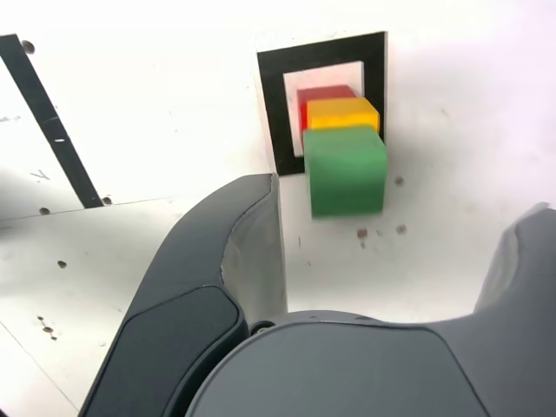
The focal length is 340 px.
How far off is point column 208, row 43 from point column 234, row 132? Use millimeters.
Answer:
about 71 millimeters
Which would the camera see as farther away: point column 204, row 53 or point column 69, row 193?
Answer:
point column 69, row 193
Please compute the straight-line distance between point column 370, row 75 and point column 204, row 53. Use millimeters.
Answer:
about 129 millimeters
What's the camera depth reading for point column 370, row 75? Use millimeters.
Answer:
about 265 millimeters
Distance to point column 47, row 206 exceeds distance to point column 208, row 43 by how much? Use millimeters.
Answer:
about 71 millimeters
What is the true 3D distance from point column 136, row 57 to point column 69, row 193? Use millimeters.
Answer:
about 147 millimeters
